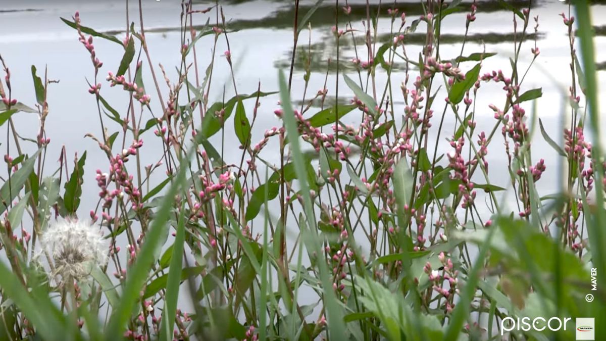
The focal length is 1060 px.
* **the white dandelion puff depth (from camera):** 71 centimetres
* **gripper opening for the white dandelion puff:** 5 centimetres
